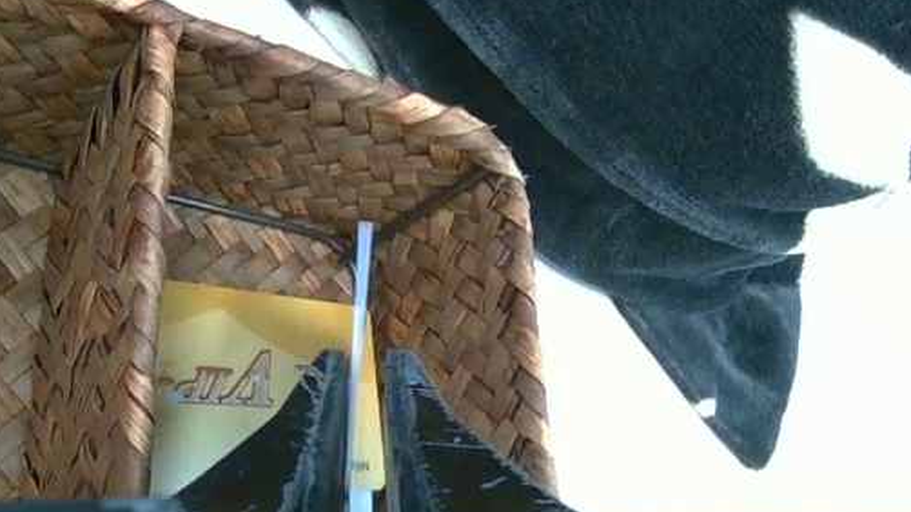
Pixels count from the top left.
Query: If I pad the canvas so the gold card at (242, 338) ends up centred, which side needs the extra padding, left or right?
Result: Left
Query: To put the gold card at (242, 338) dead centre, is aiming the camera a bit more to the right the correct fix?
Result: No
